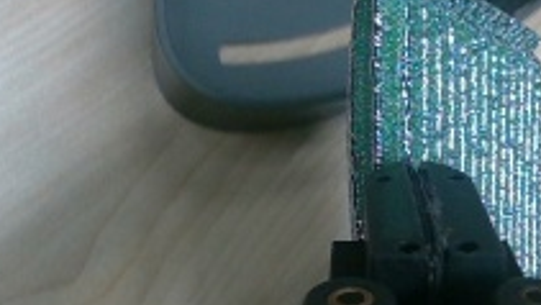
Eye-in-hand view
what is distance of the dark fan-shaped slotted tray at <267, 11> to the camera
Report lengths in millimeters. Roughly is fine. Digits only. 226
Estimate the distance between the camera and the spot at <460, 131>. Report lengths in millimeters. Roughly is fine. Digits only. 150
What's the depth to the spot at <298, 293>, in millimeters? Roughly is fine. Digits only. 211
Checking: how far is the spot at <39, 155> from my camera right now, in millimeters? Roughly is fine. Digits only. 202
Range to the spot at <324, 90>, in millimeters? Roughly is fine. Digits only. 226
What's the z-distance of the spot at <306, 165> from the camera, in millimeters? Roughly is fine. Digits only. 220
